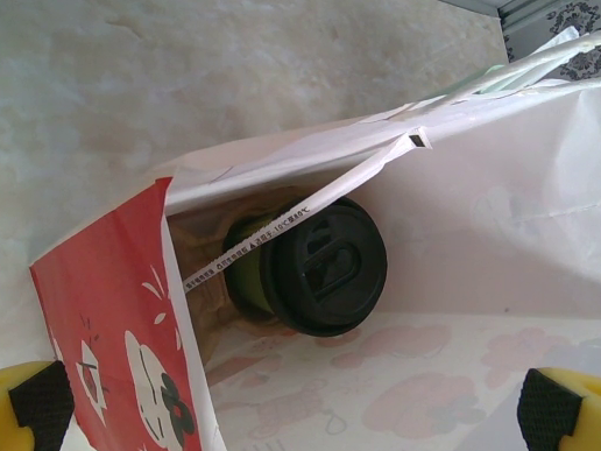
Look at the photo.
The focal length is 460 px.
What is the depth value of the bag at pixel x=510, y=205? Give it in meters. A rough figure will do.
About 0.25 m
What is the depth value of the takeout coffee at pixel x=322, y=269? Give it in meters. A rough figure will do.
About 0.27 m
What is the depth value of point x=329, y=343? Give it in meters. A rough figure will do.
About 0.31 m
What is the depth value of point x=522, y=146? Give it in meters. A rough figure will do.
About 0.23 m
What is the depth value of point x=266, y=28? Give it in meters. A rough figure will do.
About 0.44 m
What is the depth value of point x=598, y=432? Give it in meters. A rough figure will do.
About 0.07 m
